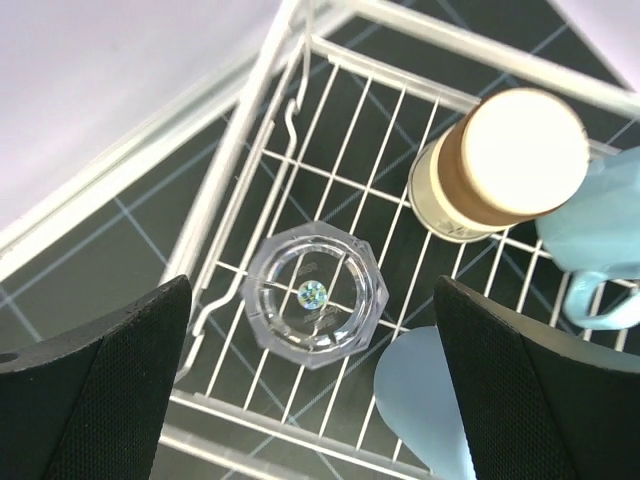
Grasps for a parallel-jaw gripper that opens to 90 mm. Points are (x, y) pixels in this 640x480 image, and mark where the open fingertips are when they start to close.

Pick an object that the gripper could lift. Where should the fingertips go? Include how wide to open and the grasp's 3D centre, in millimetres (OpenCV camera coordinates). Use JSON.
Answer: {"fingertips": [[286, 373], [338, 217]], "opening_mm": 89, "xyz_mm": [-4, 28, 215]}

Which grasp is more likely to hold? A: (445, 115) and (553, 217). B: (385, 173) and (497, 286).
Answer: A

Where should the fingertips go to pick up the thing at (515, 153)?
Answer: [[448, 107], [536, 236]]

